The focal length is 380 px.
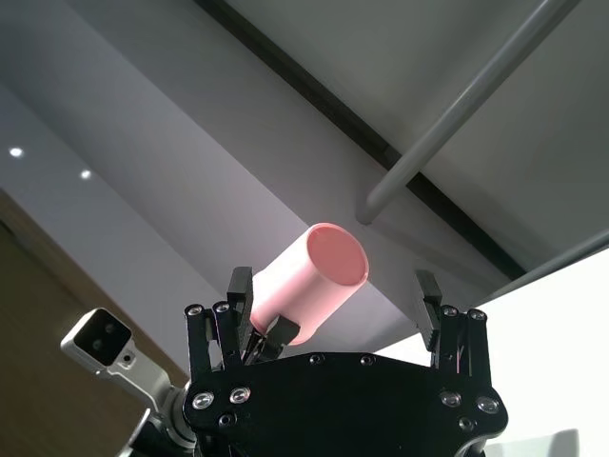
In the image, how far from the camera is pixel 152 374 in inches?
14.11

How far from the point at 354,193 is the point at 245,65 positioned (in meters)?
0.497

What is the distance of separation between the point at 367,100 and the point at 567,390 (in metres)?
0.830

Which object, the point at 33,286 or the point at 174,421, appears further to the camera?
the point at 33,286

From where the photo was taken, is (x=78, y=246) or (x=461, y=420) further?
(x=78, y=246)

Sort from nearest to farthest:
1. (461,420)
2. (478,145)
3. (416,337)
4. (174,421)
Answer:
(461,420), (174,421), (416,337), (478,145)

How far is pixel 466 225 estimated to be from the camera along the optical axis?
41.07 inches

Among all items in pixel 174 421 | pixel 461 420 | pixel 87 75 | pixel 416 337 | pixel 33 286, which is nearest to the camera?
pixel 461 420

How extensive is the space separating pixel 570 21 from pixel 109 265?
128.1 cm

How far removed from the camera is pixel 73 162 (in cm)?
126.8

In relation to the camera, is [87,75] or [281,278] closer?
[281,278]

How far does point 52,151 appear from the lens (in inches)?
49.60

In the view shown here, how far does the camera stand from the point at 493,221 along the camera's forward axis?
96.8cm

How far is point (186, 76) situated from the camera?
935 mm

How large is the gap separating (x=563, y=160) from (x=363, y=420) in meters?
0.906

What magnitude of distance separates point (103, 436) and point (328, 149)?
99.7 centimetres

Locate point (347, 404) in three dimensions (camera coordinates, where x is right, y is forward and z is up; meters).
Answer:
(0.011, 0.103, -0.047)

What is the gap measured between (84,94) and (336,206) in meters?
0.794

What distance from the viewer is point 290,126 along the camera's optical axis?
0.999 metres

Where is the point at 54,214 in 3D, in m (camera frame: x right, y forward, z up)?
(-0.789, 1.164, 0.056)

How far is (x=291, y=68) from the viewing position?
3.759 feet

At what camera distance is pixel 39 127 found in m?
1.289

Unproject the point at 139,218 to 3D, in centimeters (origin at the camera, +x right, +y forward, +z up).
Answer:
(-55.8, 124.6, 4.7)
